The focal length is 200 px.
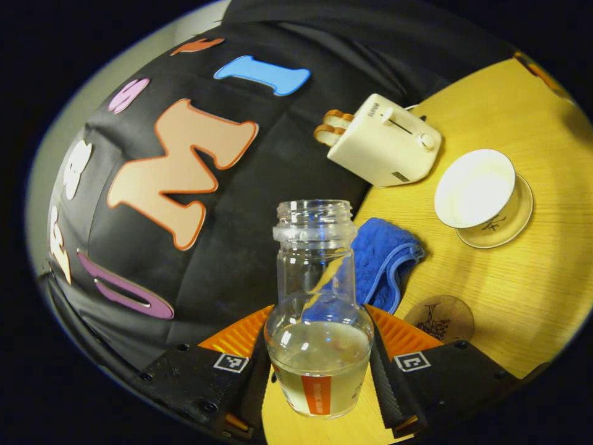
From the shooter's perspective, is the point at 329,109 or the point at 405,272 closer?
the point at 405,272

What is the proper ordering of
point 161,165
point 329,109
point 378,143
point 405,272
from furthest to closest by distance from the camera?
point 329,109, point 161,165, point 378,143, point 405,272

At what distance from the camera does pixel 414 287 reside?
0.737 ft

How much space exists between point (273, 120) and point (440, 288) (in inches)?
20.24

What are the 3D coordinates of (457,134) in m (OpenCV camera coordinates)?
(0.330, -0.218, 0.272)

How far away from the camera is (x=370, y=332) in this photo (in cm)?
8.1

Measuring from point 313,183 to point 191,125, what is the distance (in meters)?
0.363

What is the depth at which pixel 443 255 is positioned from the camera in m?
0.204

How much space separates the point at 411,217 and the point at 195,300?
1.800ft

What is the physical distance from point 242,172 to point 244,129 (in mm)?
125

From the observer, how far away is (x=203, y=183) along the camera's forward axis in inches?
16.28

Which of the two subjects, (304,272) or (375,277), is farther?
(375,277)

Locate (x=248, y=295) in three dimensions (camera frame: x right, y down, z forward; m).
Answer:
(-0.129, 0.209, 0.464)

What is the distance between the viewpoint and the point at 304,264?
0.080m

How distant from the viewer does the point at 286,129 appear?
439 millimetres

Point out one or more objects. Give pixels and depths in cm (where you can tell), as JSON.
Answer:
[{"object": "clear glass water bottle", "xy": [317, 364]}, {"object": "round brown coaster", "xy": [440, 317], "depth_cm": 15.6}, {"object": "white teacup", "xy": [473, 187]}]

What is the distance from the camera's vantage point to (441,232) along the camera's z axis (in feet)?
0.749

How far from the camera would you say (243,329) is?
0.305 feet
